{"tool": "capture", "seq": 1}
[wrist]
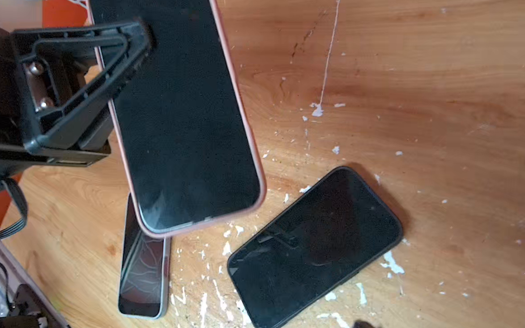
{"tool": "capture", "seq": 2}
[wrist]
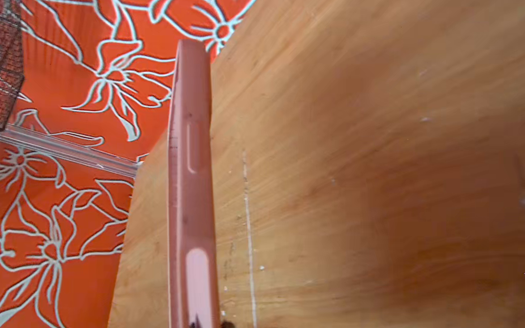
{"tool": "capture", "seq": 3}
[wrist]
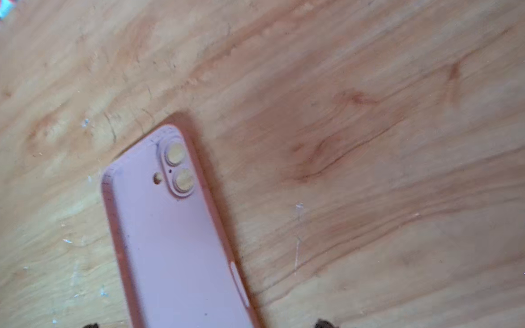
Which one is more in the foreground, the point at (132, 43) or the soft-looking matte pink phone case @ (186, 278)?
the soft-looking matte pink phone case @ (186, 278)
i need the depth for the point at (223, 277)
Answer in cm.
about 16.0 cm
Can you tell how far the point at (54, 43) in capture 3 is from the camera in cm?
about 24.4 cm
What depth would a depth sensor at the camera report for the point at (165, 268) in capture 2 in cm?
about 40.2 cm
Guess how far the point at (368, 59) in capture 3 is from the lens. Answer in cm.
about 16.4 cm
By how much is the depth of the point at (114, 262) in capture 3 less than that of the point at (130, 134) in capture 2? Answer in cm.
49.7 cm
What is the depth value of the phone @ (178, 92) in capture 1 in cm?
about 15.9 cm
